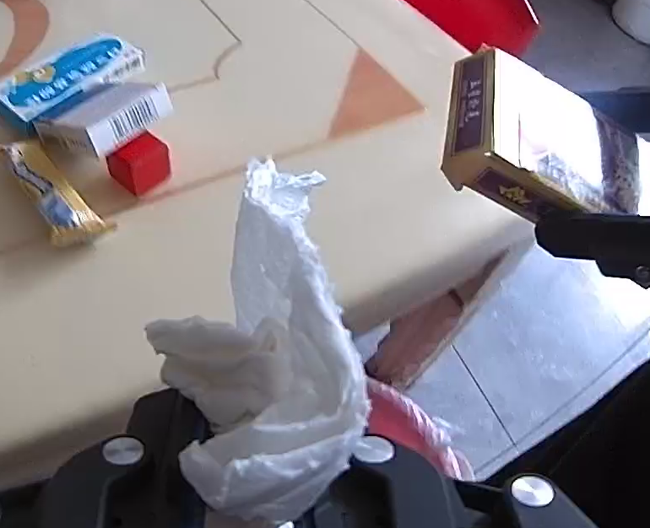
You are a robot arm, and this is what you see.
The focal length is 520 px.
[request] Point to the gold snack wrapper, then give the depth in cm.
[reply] 51,195, 26.6 cm
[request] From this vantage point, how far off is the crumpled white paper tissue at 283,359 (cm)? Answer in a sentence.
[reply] That's 7.5 cm.
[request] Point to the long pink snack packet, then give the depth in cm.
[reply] There isn't a long pink snack packet in this view.
